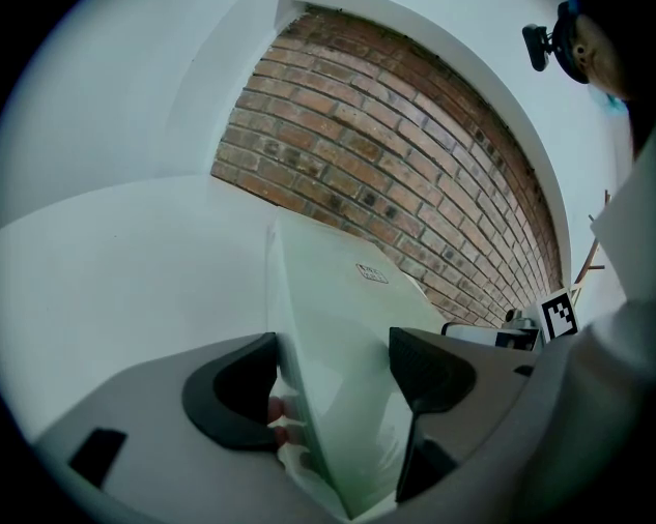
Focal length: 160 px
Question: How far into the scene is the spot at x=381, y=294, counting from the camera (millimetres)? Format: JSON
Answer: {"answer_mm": 141}

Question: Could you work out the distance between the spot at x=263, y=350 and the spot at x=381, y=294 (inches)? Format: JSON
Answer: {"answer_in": 4.3}

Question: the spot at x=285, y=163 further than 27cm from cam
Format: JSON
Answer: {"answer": true}

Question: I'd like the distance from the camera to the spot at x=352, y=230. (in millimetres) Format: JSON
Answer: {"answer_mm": 470}

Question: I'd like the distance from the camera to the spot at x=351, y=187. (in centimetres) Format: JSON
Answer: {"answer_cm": 41.5}

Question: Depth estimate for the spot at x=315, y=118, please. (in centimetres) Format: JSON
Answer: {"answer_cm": 33.2}

